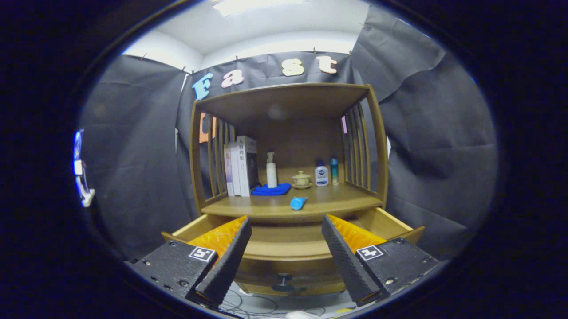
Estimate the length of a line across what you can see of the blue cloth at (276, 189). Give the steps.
Actual size ≈ 15.5 cm
Edges: (252, 192), (290, 188)
Size in pixels = √((290 - 252)² + (192 - 188)²) = 38 px
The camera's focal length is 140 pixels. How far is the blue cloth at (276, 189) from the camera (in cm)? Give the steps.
Depth = focal length × actual size / size in pixels = 140 × 15.5 / 38 = 57.1 cm
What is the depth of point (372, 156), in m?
0.85
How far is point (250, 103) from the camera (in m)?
0.44
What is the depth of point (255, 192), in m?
0.54
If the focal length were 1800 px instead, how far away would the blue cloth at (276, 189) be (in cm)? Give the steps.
Depth = focal length × actual size / size in pixels = 1800 × 15.5 / 38 = 734.2 cm
